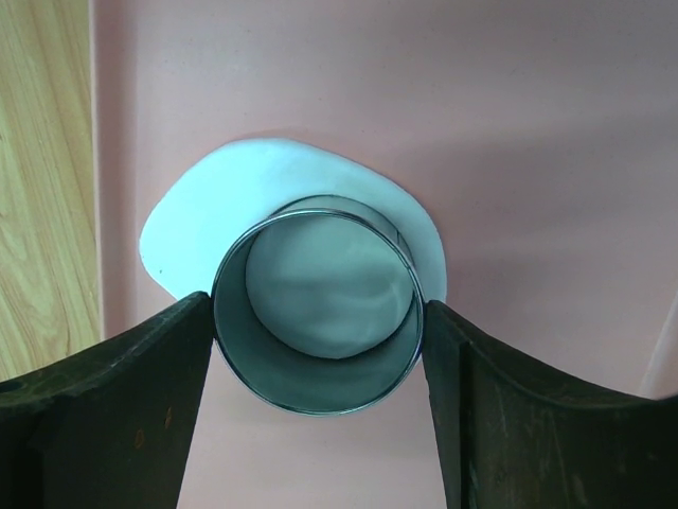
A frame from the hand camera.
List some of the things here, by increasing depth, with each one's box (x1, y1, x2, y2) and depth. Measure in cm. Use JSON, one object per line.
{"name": "white dough", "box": [246, 216, 414, 358], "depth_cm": 17.4}
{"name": "white dough", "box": [139, 138, 447, 301], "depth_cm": 17.6}

